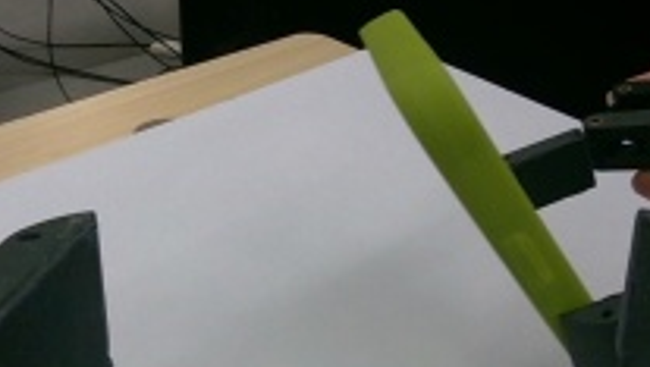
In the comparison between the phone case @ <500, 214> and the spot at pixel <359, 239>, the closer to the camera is the phone case @ <500, 214>.
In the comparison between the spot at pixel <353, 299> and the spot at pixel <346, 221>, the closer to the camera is the spot at pixel <353, 299>.
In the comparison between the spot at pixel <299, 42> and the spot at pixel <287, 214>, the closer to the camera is the spot at pixel <287, 214>.
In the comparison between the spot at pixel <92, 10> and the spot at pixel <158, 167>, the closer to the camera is the spot at pixel <158, 167>.
